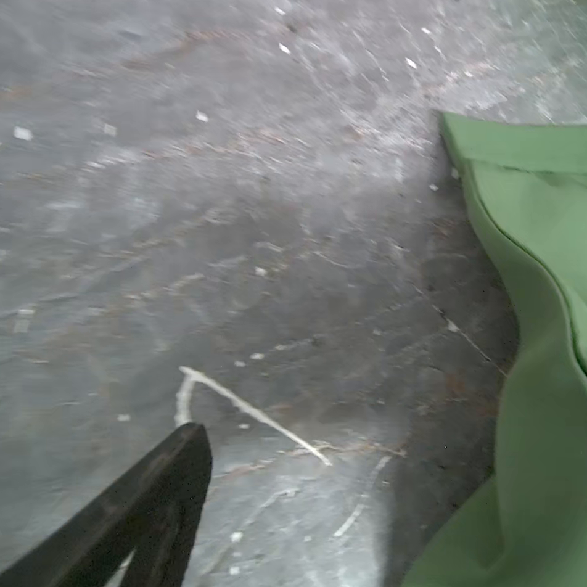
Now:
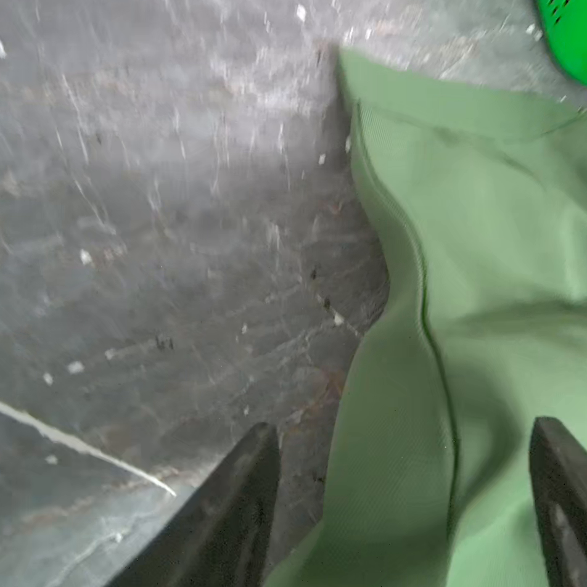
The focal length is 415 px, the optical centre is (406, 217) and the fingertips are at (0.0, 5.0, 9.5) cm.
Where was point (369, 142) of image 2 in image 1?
[484, 196]
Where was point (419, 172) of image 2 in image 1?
[534, 216]
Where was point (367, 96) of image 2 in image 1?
[476, 155]
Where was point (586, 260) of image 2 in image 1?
out of view
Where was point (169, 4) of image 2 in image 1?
[311, 70]
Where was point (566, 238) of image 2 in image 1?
out of view
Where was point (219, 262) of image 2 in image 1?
[355, 276]
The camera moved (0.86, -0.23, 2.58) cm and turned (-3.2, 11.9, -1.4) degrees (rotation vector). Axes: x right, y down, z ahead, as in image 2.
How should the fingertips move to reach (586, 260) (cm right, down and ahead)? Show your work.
In image 1: out of view, so can't triangulate
Depth by eye ≈ 20.2 cm
Right of the camera = (x - centre x) × depth / focal length = (586 - 406) × 20.2 / 415 = 8.8 cm
Down from the camera = (y - centre y) × depth / focal length = (260 - 217) × 20.2 / 415 = 2.1 cm
From the fingertips = (right, down, depth) - fingertips = (8.8, 2.1, 20.2) - (0.0, 5.0, 9.5) = (8.8, -2.9, 10.7) cm
Between the fingers? no
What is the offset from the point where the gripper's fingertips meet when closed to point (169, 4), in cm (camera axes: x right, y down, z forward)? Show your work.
In image 1: (311, 70)
Lens distortion: small
Corrected for the turn = (311, 70) rotated by (3.2, -11.9, 1.4) degrees = (215, 28)
Shift in x = 215 - 169 = 46 px
Pixels from centre = 215 - 406 = -191 px
Depth = (focal length × move right - pixels from centre × move ahead) / shift = (415 × 0.86 - (-191) × 2.58) / 46 = (356.9 - (-492.78)) / 46 = 849.68 / 46 = 18.5 cm
Right of the camera ≈ -10.6 cm
Down from the camera ≈ -8.9 cm
From the fingertips = (right, down, depth) - fingertips = (-10.6, -8.9, 18.5) - (0.0, 5.0, 9.5) = (-10.6, -13.9, 9.0) cm
Between the fingers? no
